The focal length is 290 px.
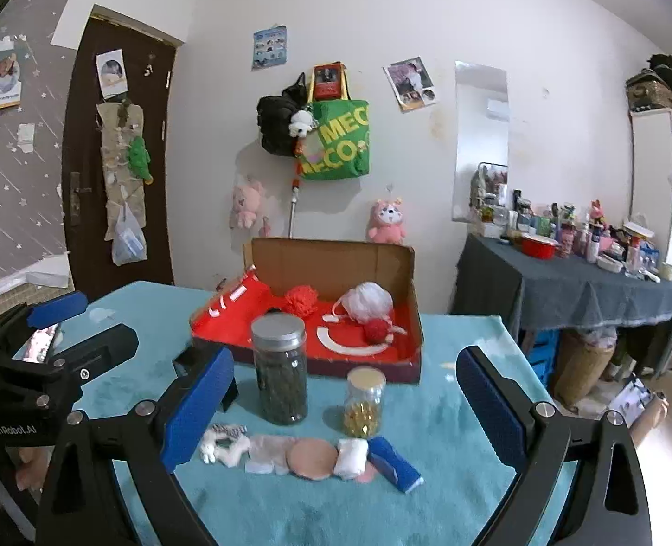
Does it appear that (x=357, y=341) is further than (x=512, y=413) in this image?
Yes

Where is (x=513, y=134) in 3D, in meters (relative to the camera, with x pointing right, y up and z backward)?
(0.911, 0.711, -1.145)

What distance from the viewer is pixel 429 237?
140.4 centimetres

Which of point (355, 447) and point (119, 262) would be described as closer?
point (355, 447)

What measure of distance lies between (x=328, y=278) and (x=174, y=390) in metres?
0.54

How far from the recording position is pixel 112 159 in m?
1.07

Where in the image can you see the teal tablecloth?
(461, 343)

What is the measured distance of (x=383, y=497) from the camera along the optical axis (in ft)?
0.68

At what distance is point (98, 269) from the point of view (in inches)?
43.38

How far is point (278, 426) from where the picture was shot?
0.30 metres

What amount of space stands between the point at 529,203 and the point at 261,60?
1570 millimetres

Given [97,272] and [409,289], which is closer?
[409,289]

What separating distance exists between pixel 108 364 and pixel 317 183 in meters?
1.42

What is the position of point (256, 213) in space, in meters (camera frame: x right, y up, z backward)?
(-0.431, 0.323, -1.491)

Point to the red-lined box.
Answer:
[415, 338]

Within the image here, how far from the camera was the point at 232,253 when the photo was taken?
1.64 meters

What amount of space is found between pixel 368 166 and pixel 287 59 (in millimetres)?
793

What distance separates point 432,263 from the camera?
1.44m

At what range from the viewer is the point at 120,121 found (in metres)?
1.05
